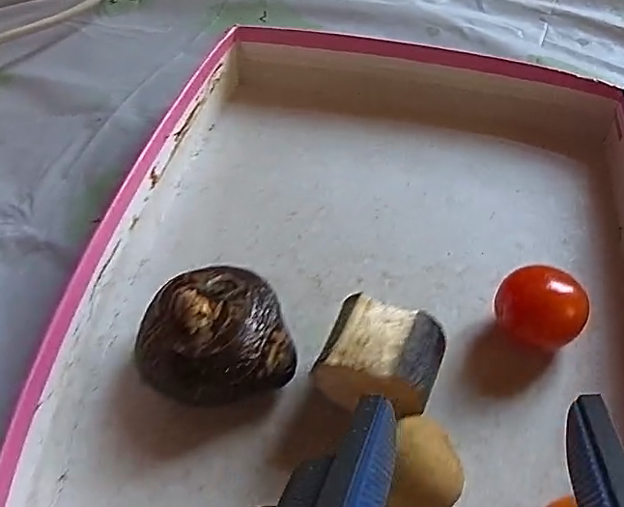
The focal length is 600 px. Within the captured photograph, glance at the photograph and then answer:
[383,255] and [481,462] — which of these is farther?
[383,255]

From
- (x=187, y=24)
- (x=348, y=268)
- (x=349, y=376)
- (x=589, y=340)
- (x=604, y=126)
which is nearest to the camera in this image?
(x=349, y=376)

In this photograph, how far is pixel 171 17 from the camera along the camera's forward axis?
33.1 cm

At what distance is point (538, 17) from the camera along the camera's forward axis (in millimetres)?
319

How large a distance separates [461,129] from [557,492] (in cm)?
16.2

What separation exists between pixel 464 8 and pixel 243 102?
0.499 ft

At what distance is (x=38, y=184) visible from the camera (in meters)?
0.253

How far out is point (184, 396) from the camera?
0.544 ft

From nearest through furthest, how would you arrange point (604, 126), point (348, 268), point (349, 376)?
point (349, 376) < point (348, 268) < point (604, 126)

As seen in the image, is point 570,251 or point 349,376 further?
point 570,251

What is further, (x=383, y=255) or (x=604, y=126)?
(x=604, y=126)

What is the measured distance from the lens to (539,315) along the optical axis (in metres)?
0.170

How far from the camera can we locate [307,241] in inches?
8.57

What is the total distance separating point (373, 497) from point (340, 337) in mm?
71

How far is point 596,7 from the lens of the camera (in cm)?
33.0

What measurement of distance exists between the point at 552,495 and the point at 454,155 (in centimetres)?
14.6

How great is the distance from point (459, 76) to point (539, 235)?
8.3cm

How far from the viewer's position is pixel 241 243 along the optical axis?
0.218 m

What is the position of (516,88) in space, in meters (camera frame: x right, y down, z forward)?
(0.088, -0.074, 0.246)

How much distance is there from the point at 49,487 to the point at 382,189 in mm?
163

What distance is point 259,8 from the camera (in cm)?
33.0

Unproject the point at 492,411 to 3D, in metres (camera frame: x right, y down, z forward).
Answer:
(0.054, 0.049, 0.172)

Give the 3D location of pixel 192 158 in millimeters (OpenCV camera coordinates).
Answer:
(-51, -39, 246)
